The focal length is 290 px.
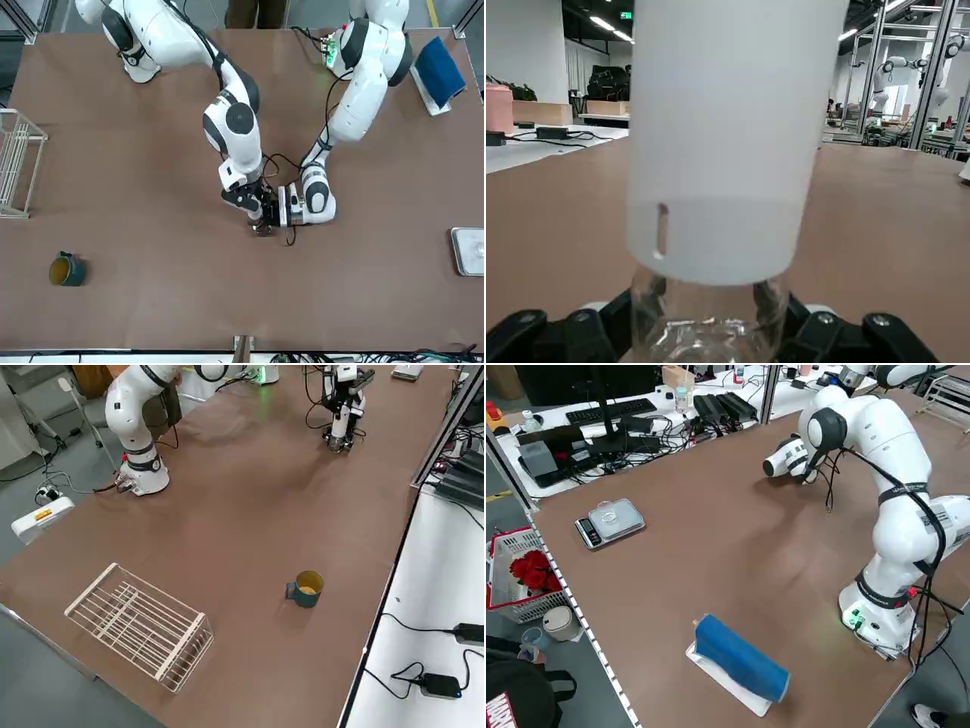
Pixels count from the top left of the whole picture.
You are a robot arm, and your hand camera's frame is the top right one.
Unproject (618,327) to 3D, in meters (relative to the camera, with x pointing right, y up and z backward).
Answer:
(-0.037, -0.048, -0.097)

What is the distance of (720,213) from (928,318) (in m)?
0.205

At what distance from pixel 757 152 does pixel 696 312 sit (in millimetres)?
60

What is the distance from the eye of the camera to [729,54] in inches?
2.99

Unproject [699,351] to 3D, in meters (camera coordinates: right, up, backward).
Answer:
(-0.011, -0.060, -0.106)

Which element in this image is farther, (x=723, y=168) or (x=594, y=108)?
(x=594, y=108)

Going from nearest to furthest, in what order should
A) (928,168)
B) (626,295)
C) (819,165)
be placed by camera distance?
(626,295), (819,165), (928,168)

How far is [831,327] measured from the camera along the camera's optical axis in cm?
9.7

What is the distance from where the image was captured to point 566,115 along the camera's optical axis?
133.9cm

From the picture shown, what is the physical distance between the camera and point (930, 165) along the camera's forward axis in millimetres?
872

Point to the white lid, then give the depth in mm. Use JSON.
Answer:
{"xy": [725, 137], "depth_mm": 82}

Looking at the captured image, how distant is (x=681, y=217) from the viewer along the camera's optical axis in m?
0.089

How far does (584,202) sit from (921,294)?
378 mm

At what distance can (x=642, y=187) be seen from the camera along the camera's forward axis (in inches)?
3.64

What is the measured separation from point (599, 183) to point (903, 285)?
42.6cm

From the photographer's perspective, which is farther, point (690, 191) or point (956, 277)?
point (956, 277)

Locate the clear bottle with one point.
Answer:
[708,328]

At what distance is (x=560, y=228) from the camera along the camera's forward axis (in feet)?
0.988

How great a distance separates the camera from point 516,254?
0.247m
